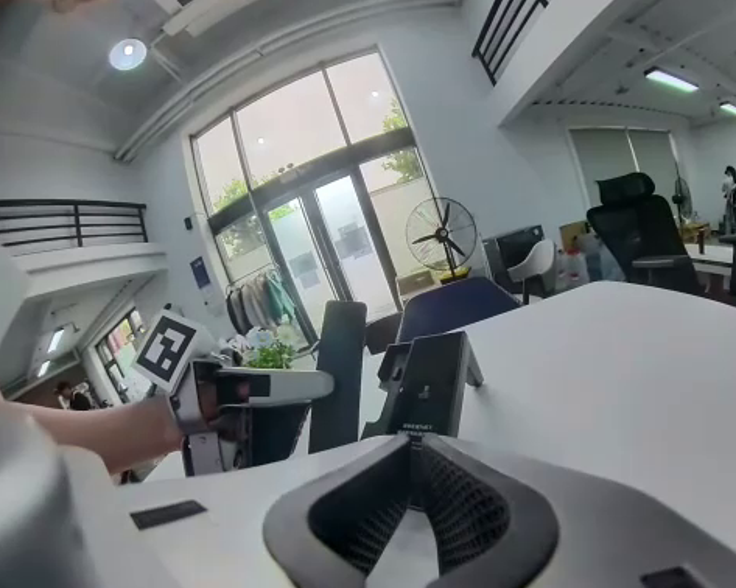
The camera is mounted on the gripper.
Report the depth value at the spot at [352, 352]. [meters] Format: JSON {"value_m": 0.230}
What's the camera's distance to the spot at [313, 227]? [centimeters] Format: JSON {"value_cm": 366.6}
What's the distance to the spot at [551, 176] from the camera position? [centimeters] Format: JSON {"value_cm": 269.9}
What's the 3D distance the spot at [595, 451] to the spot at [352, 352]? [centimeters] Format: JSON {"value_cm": 25.0}
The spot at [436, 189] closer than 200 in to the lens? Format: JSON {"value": true}
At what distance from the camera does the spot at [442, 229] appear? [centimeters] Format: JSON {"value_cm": 236.0}
